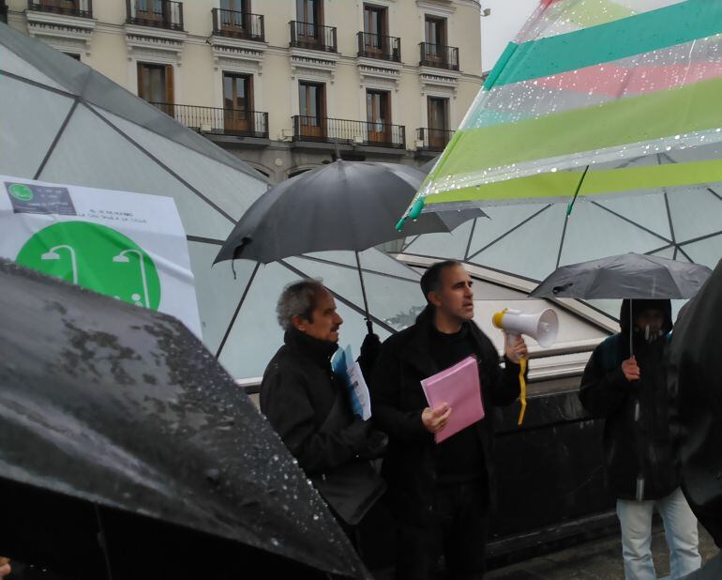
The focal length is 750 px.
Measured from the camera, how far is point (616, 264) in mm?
3902

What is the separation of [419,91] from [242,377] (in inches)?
1148

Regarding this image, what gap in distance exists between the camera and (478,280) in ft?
29.3

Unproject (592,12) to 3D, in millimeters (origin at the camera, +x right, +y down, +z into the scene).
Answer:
(703, -843, 2273)

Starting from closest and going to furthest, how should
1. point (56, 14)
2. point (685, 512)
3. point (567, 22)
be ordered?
1. point (567, 22)
2. point (685, 512)
3. point (56, 14)

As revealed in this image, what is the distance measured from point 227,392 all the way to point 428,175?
1.53 meters

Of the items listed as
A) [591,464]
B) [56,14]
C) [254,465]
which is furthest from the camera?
[56,14]

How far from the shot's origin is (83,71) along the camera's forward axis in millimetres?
5465

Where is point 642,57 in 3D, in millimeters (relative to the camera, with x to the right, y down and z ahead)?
(798, -657, 2117)

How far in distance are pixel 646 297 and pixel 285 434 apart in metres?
1.77

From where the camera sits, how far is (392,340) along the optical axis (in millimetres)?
3076

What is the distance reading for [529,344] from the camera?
5750 mm

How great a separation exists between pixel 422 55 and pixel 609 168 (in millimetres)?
30062

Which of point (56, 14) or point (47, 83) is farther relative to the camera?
point (56, 14)

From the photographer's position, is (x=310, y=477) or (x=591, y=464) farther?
(x=591, y=464)

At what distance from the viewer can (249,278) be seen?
198 inches

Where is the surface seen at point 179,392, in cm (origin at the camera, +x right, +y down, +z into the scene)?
(-23, 13, 93)

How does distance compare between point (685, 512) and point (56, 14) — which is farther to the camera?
point (56, 14)

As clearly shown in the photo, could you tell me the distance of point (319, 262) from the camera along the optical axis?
18.0ft

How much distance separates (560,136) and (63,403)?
169 cm

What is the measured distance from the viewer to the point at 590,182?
3447 mm

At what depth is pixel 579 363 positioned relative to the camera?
5180mm

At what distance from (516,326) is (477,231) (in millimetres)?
7476
